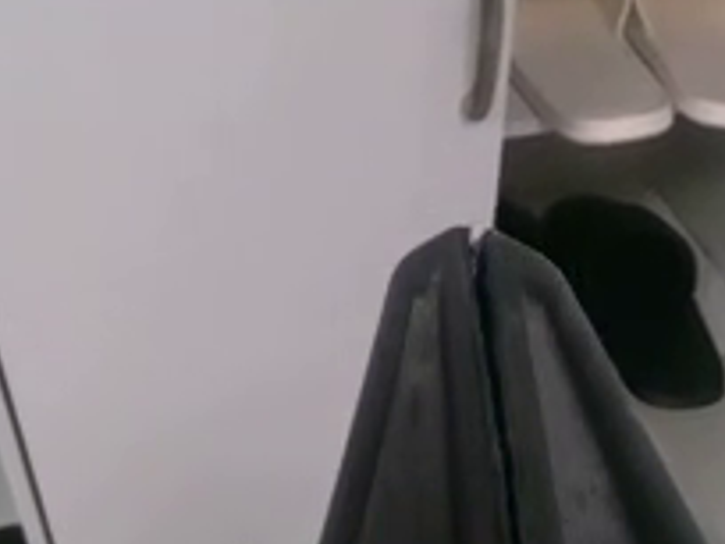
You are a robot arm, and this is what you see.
I'd like to know which is nearer the camera: the point at 65,8 or the point at 115,307. The closer one is the point at 65,8.
Quick one: depth of the point at 605,236? It's roughly 70.2 centimetres from the lens.
Nearer to camera: the point at 37,19, or the point at 37,343? That's the point at 37,19.
What's the distance to the point at 325,350 from the camera position? Roughly 52.4 centimetres from the viewpoint.
